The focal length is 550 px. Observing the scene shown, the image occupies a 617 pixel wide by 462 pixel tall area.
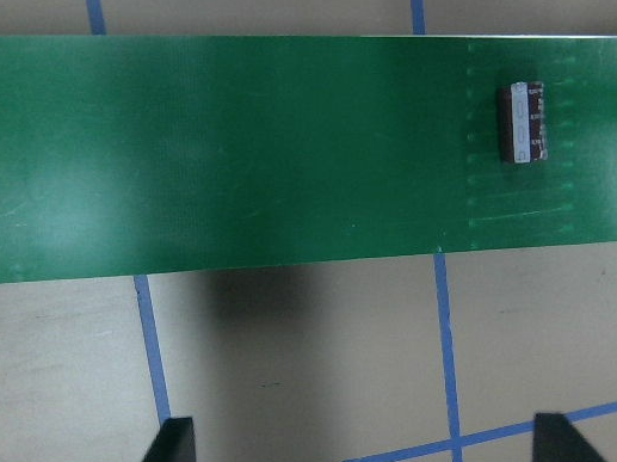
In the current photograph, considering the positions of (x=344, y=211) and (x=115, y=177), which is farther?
(x=344, y=211)

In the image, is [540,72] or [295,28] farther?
[295,28]

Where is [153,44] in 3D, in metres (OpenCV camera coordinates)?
(-0.095, -0.114, 0.338)

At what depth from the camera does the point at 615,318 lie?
0.500 meters

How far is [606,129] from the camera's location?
0.398 meters

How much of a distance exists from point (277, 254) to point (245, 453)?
0.195 m

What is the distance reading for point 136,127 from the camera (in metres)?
0.342

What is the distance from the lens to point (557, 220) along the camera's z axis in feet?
1.308

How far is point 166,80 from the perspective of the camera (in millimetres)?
342

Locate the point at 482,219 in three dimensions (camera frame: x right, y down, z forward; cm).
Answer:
(12.3, -0.8, 38.9)

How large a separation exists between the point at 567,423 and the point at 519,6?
404 millimetres

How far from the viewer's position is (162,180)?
0.348 m

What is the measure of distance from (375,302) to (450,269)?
0.071 m

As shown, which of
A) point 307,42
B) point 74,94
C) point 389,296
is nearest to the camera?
point 74,94

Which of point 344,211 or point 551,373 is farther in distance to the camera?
point 551,373

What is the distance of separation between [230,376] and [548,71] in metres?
0.334

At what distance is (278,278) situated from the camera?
0.446m

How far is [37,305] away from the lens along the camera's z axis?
420 millimetres

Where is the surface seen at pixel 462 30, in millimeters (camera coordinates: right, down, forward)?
(125, -163, 444)

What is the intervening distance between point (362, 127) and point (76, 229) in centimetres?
19.3

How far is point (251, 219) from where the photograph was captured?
1.184ft

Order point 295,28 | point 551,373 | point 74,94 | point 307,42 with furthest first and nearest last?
point 551,373 > point 295,28 > point 307,42 > point 74,94

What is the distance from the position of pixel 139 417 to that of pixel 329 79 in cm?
30.0
